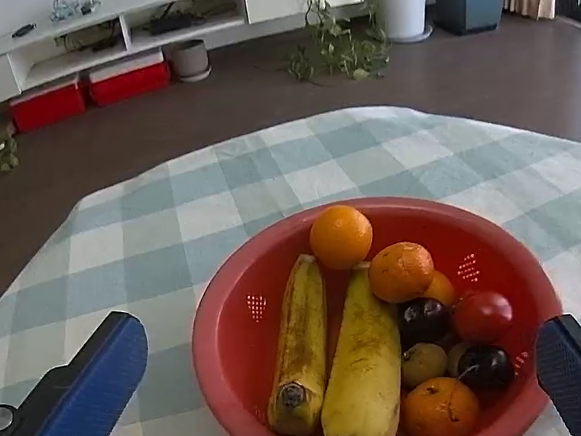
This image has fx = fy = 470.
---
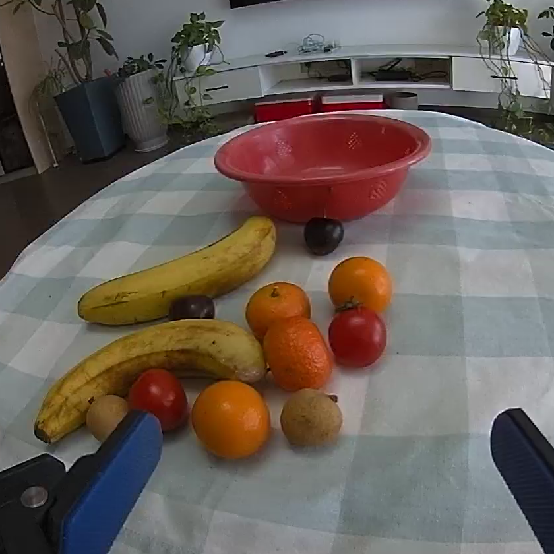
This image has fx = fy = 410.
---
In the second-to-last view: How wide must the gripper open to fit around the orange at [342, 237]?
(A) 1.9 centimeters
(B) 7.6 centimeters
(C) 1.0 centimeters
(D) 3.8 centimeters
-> D
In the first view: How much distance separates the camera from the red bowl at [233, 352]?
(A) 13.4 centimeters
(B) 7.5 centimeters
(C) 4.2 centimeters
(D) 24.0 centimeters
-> D
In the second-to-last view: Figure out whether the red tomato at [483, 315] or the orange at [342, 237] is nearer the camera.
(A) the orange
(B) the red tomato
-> B
